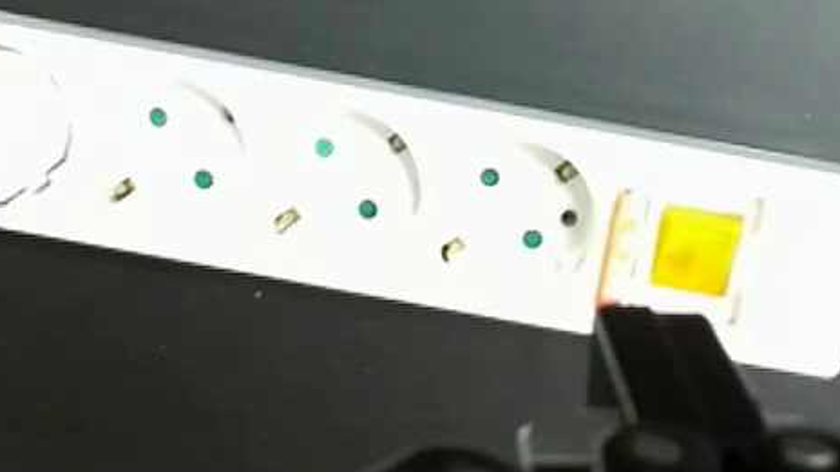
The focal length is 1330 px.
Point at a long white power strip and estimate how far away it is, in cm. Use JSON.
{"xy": [263, 169], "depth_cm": 33.6}
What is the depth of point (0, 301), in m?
0.370
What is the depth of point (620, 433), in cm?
13.2
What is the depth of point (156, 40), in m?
0.351
